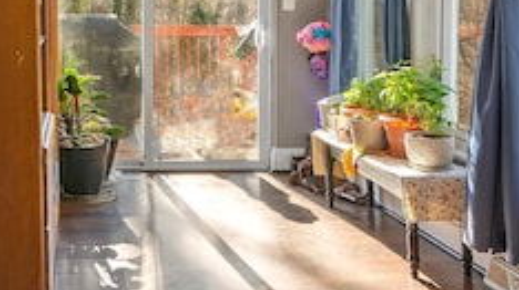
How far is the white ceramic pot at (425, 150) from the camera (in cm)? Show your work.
Edges: (404, 150), (452, 150)
Physical size: about 22.7 cm
Size in pixels = 452 - 404 = 48 px
Focal length: about 880 px
Depth = focal length * physical size / size in pixels = 880 * 22.7 / 48 = 416.2 cm
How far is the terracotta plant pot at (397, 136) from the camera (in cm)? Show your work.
Edges: (401, 115), (401, 158)
Physical size: about 22.3 cm
Size in pixels = 158 - 115 = 43 px
Depth = focal length * physical size / size in pixels = 880 * 22.3 / 43 = 456.4 cm
